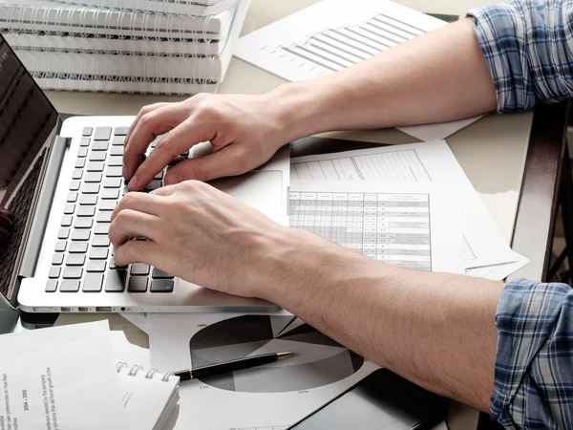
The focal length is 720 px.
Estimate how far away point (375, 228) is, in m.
0.90
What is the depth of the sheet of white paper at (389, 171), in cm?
97.4
